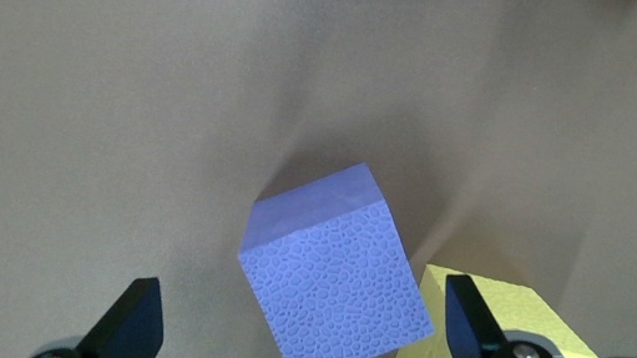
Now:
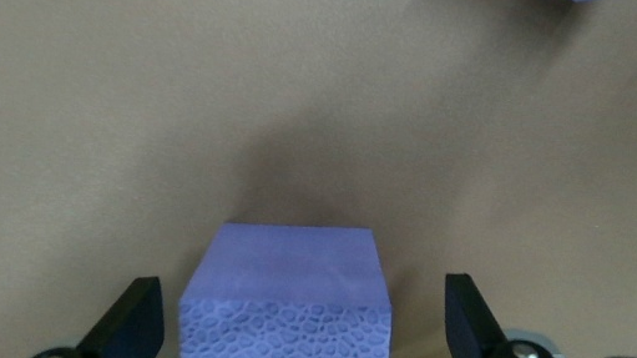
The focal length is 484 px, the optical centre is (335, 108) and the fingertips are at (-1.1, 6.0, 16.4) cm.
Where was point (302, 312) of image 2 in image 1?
[324, 228]
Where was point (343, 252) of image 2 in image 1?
[345, 183]
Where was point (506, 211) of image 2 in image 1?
[462, 105]
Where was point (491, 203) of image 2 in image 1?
[448, 104]
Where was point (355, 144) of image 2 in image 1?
[326, 103]
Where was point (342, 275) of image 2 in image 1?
[346, 196]
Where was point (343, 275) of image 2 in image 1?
[347, 195]
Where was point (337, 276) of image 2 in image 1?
[343, 198]
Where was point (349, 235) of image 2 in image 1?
[348, 172]
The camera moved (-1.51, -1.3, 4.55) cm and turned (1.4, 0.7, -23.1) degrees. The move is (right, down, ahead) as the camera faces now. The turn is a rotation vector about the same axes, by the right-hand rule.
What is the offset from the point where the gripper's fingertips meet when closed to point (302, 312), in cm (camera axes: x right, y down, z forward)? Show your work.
In image 1: (324, 228)
Lens distortion: small
Without the rotation = (324, 228) rotated by (-1.4, -0.7, 23.1) degrees = (269, 225)
Disparity in y = 225 − 312 = -87 px
Pixels from centre = 225 − 108 = 117 px
Depth = (focal length × move down − pixels from centre × move ahead) ÷ disparity = (484 × (-1.3) − 117 × 4.55) ÷ (-87) = (-629.2 − 532.35) ÷ (-87) = -1161.55 ÷ (-87) = 13.4 cm
Right of the camera = (x − centre x) × depth ÷ focal length = (302 − 335) × 13.4 ÷ 484 = -0.9 cm
Down from the camera = (y − centre y) × depth ÷ focal length = (312 − 108) × 13.4 ÷ 484 = 5.6 cm
Offset = (right, down, depth) − fingertips = (-0.9, 5.6, 13.4) − (-1.1, 6.0, 16.4) = (0.2, -0.4, -3.0) cm
Is that point where the fingertips would close? maybe
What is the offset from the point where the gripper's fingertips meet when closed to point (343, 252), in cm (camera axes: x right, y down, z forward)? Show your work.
In image 1: (345, 183)
Lens distortion: small
Without the rotation = (345, 183) rotated by (-1.4, -0.7, 23.1) degrees = (307, 192)
Disparity in y = 192 − 252 = -60 px
Pixels from centre = 192 − 108 = 84 px
Depth = (focal length × move down − pixels from centre × move ahead) ÷ disparity = (484 × (-1.3) − 84 × 4.55) ÷ (-60) = (-629.2 − 382.2) ÷ (-60) = -1011.4 ÷ (-60) = 16.9 cm
Right of the camera = (x − centre x) × depth ÷ focal length = (343 − 335) × 16.9 ÷ 484 = 0.3 cm
Down from the camera = (y − centre y) × depth ÷ focal length = (252 − 108) × 16.9 ÷ 484 = 5.0 cm
Offset = (right, down, depth) − fingertips = (0.3, 5.0, 16.9) − (-1.1, 6.0, 16.4) = (1.4, -1.0, 0.5) cm
Is that point where the fingertips would close? maybe
